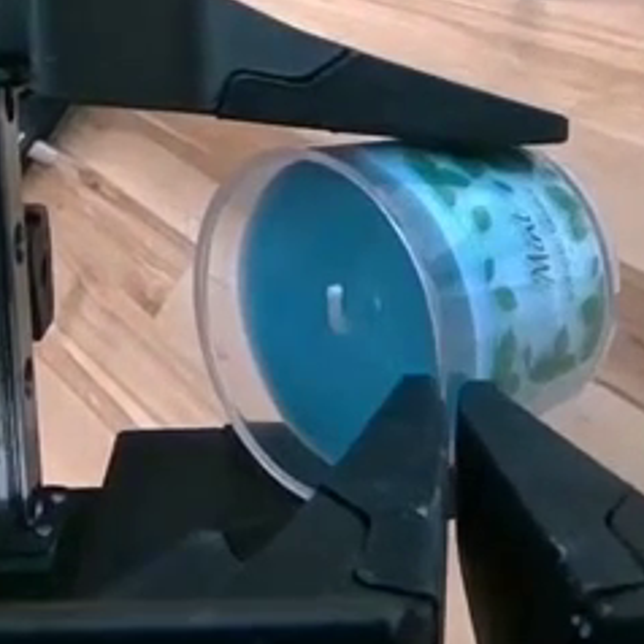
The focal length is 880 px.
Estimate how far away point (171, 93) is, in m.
0.109
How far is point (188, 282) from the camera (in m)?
0.447
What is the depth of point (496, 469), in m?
0.080
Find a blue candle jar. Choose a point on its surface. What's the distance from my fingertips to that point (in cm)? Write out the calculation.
Where the fingertips would meet: pixel (457, 414), depth ≈ 10.9 cm
Blue candle jar: pixel (399, 261), depth ≈ 11.2 cm
Ahead = object depth - fingertip depth = 11.2 - 10.9 = 0.3 cm
Right of the fingertips ≈ -0.7 cm
Down from the fingertips ≈ -1.9 cm
Distance = √(ahead² + right² + down²) = √(0.3² + (-0.7)² + (-1.9)²) = 2.0 cm
